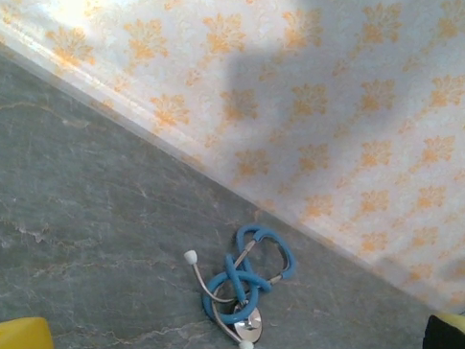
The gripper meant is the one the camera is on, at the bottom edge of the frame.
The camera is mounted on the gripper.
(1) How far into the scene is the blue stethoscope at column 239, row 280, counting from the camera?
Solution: About 37.2 cm
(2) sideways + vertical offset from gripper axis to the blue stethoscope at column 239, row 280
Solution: Right by 0.2 cm, down by 16.6 cm
